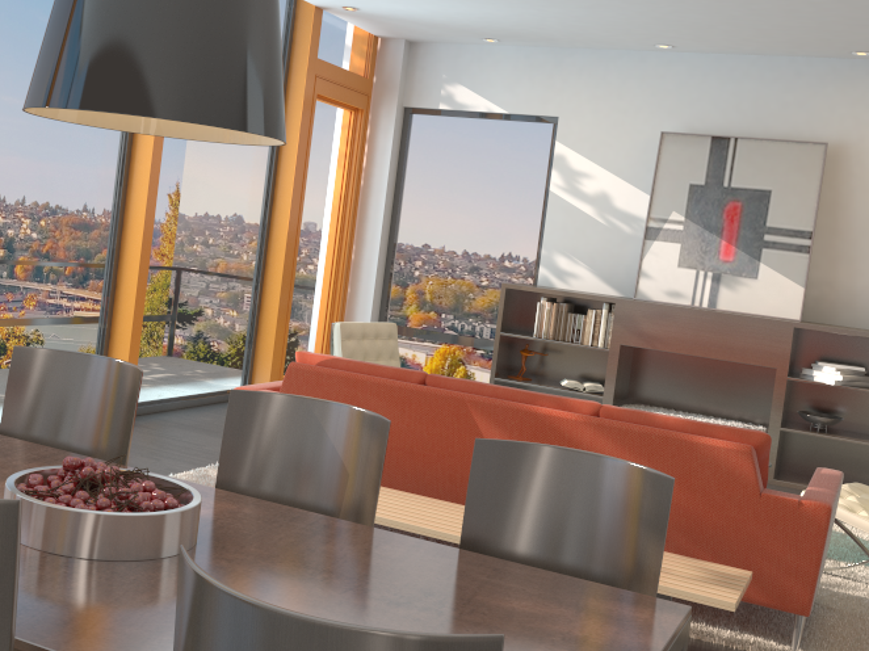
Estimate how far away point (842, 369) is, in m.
8.228
